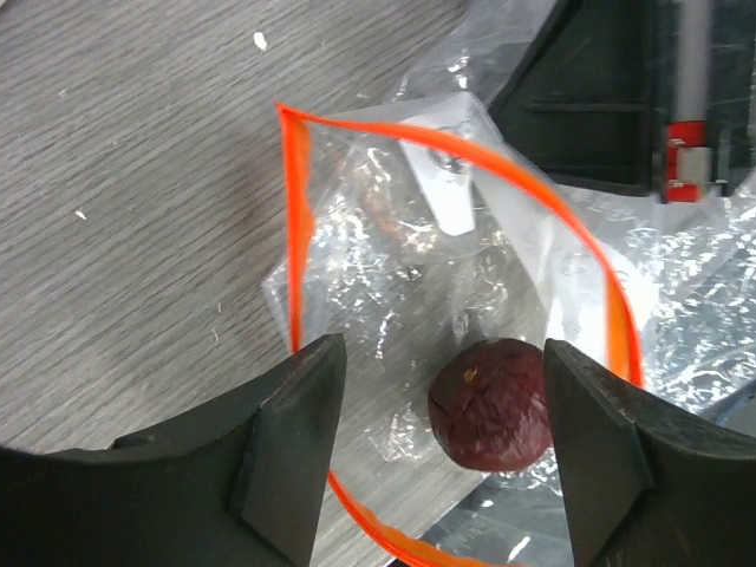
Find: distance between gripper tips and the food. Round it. 4 cm
